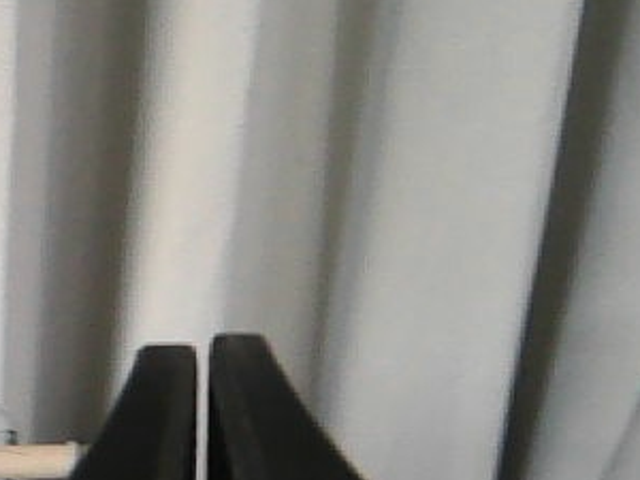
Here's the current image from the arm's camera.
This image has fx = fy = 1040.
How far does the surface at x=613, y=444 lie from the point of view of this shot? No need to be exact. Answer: 69 centimetres
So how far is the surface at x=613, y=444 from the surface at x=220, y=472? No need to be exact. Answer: 63 centimetres
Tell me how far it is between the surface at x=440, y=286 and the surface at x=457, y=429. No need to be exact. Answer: 9 centimetres
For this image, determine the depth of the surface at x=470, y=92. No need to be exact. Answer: 58 centimetres
